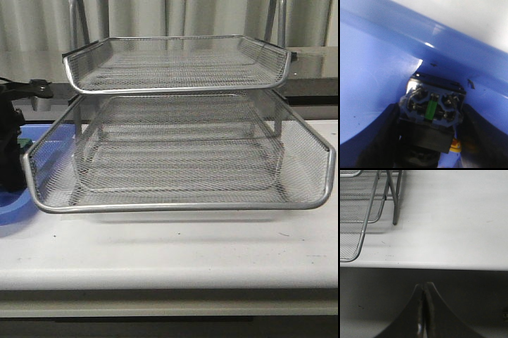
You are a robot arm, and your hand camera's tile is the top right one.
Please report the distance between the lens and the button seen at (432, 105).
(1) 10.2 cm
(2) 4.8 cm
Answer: 1
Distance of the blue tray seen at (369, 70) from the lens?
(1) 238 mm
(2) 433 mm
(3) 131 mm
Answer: 3
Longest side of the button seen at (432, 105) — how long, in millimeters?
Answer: 12 mm.
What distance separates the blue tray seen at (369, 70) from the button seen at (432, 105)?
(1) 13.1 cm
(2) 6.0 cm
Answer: 2
